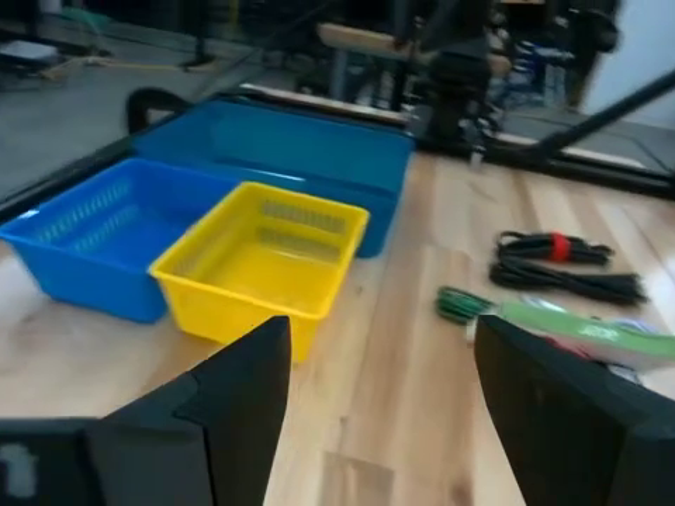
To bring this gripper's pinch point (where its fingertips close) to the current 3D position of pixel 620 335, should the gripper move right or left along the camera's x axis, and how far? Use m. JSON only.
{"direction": "right", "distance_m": 0.155}

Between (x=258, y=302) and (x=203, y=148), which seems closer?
(x=258, y=302)

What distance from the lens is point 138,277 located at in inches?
11.08

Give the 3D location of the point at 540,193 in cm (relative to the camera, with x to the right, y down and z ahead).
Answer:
(28.8, -8.5, 63.8)

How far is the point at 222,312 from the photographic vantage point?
0.917ft

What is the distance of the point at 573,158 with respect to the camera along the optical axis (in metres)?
0.736

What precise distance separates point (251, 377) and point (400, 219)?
1.450 feet

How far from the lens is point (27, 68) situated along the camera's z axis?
11.833 feet

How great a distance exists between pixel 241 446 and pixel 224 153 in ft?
1.812

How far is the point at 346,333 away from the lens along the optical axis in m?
0.338

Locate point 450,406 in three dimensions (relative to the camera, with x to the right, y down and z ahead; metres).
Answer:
(0.073, 0.100, 0.291)

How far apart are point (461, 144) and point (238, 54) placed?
478.3 centimetres

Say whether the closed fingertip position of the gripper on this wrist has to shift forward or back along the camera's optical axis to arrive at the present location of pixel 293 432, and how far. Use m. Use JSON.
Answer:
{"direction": "forward", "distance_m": 0.152}

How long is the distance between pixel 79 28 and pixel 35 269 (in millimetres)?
5712

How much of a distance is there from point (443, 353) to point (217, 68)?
15.767ft

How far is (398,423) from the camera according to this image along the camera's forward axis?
0.275 m

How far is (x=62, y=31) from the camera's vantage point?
461.3 centimetres

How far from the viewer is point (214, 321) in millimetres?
290

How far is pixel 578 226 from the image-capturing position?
0.555 meters

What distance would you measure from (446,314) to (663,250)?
1.124 feet

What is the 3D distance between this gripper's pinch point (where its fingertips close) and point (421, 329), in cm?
25.2

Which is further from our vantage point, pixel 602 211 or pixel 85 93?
pixel 85 93

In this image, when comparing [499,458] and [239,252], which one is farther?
[239,252]

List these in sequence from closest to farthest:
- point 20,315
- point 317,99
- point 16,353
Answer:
1. point 16,353
2. point 20,315
3. point 317,99

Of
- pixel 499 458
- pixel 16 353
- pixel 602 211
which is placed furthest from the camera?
pixel 602 211

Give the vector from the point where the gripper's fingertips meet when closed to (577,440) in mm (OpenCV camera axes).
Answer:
(23, 8, -43)

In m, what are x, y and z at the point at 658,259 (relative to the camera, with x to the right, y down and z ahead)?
(0.367, 0.007, 0.509)
